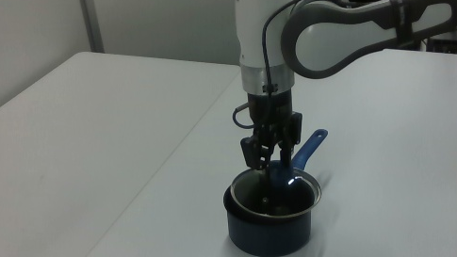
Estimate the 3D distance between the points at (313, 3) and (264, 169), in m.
0.311
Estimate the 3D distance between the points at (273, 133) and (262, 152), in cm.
4.1
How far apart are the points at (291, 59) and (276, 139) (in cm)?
20.5
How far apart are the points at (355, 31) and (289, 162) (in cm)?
33.0
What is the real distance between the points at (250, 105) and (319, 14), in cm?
23.0
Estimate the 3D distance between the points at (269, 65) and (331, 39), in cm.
14.5
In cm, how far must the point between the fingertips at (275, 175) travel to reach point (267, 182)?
3.5
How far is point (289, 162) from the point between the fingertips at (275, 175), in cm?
3.5
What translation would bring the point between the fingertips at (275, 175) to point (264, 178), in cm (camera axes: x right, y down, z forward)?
-2.3, 0.6, -3.4
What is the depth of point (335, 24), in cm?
76.5
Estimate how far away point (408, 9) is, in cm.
75.5
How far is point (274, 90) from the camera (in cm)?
91.5
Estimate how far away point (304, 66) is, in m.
0.797
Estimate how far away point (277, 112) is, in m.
0.943
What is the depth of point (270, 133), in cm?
97.9
